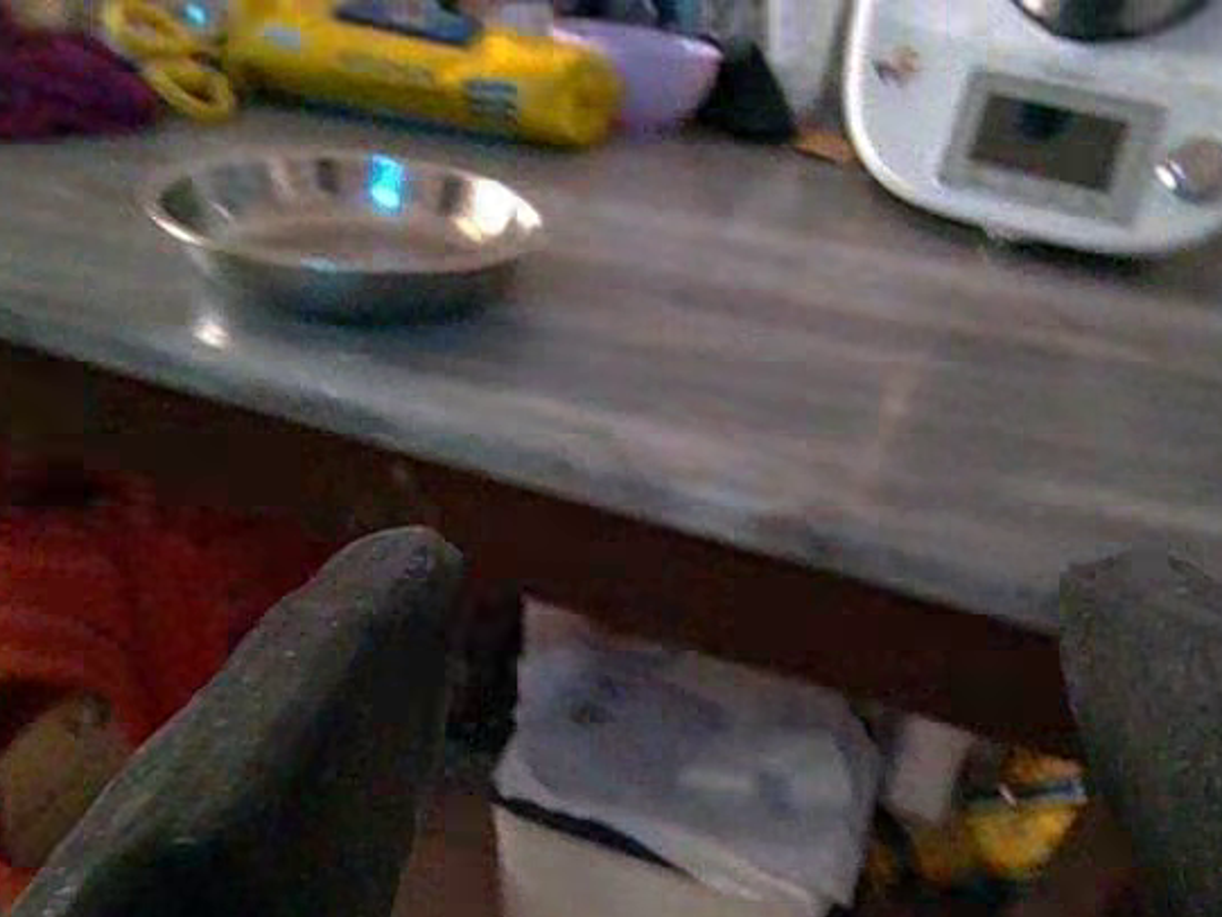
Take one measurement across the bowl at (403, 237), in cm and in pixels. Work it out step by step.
Actual size: about 13.9 cm
Endpoints: (164, 229), (539, 243)
Size in pixels = sqrt((539 - 164)^2 + (243 - 229)^2) = 375 px
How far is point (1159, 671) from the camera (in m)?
0.082
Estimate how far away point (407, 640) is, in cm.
8.1
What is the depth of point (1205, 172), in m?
0.550
